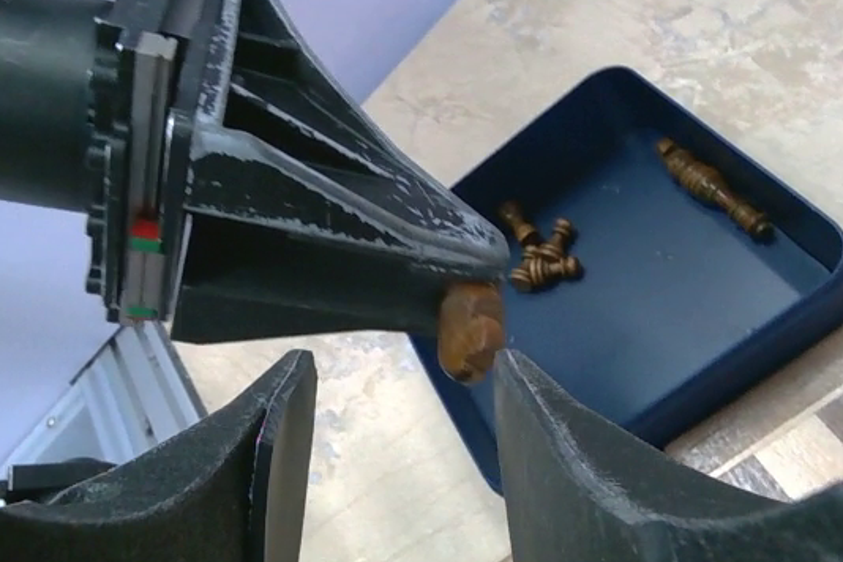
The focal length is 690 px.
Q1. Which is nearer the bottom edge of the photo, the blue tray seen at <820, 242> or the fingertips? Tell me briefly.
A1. The fingertips are nearer the bottom of the photo than the blue tray seen at <820, 242>.

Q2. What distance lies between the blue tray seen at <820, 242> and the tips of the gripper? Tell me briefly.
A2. roughly 0.24 m

